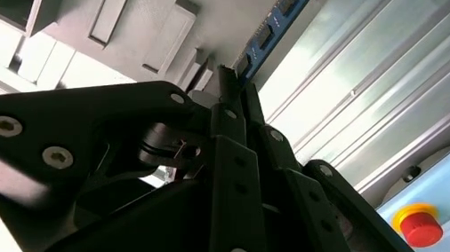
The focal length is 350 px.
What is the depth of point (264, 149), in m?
0.123
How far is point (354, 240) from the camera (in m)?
0.106
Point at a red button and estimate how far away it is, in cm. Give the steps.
Location: (422, 231)
Endpoints: (414, 214), (429, 246)
Size in the image = √((429 − 414)² + (246 − 214)²) = 35 px
Real size ≈ 2.9 cm
Distance = focal length × real size / size in the image = 350 × 2.9 / 35 = 29.0 cm
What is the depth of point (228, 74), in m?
0.163
